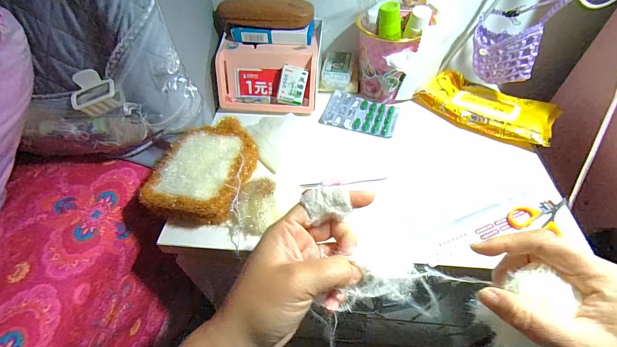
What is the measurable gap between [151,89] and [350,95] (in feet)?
1.048

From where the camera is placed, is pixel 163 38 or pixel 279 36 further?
pixel 279 36

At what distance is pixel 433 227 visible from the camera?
360 mm

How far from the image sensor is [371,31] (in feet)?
1.469

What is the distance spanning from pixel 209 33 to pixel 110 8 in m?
0.195

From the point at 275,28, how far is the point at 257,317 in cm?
44.9

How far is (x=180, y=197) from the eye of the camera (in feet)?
1.155

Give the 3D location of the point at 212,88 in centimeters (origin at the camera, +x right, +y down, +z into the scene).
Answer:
(-16.3, -14.4, 50.0)

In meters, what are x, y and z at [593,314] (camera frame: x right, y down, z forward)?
(0.175, 0.086, 0.181)

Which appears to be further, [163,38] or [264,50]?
[264,50]

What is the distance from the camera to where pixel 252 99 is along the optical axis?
1.660 feet

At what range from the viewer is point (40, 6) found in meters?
0.299

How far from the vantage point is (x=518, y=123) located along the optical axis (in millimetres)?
437

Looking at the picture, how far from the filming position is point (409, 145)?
453mm

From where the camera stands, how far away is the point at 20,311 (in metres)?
0.303

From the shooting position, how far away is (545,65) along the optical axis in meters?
0.509

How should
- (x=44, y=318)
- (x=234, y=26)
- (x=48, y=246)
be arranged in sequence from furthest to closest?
1. (x=234, y=26)
2. (x=48, y=246)
3. (x=44, y=318)

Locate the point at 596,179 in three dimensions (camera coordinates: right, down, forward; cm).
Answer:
(41.5, 0.9, 42.7)

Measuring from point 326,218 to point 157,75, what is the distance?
0.914ft

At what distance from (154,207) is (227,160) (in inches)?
4.02

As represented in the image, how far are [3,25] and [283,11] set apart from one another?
342mm

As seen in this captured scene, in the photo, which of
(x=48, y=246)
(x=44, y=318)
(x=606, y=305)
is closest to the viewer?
(x=606, y=305)

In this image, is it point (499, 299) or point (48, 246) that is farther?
point (48, 246)
